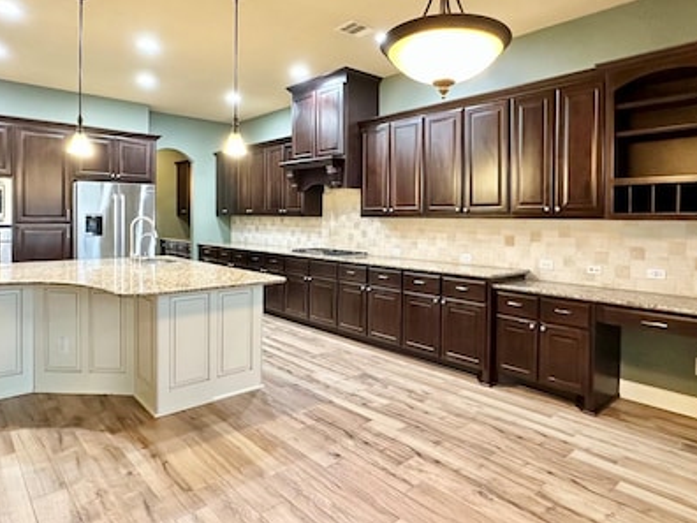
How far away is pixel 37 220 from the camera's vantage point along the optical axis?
19.6ft

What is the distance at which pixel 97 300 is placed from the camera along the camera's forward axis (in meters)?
3.85

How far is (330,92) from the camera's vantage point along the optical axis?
5.65m

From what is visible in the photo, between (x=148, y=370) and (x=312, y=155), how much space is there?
10.6 feet

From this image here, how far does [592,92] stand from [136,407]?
4.10 meters

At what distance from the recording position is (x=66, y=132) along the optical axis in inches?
241

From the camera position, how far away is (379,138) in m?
5.39

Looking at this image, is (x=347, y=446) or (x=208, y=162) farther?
(x=208, y=162)

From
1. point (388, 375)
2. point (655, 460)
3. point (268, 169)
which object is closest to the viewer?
point (655, 460)

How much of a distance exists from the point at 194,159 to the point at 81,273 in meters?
4.66

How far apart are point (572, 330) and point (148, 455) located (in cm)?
295

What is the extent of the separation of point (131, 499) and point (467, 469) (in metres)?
1.79

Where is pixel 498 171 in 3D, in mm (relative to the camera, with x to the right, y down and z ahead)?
(1331, -802, 4324)

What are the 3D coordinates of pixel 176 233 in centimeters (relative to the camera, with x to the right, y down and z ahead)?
(-327, -57, 959)

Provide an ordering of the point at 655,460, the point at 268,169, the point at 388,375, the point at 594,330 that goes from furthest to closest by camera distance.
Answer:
the point at 268,169
the point at 388,375
the point at 594,330
the point at 655,460

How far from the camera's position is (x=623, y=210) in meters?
3.63

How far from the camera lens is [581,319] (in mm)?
3620

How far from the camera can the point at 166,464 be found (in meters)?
2.96

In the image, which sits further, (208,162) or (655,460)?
(208,162)

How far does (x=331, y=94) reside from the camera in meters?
5.64

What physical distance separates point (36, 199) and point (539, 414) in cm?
588

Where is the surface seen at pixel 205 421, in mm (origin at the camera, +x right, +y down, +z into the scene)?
(-965, 1068, 3489)

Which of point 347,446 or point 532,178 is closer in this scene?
point 347,446
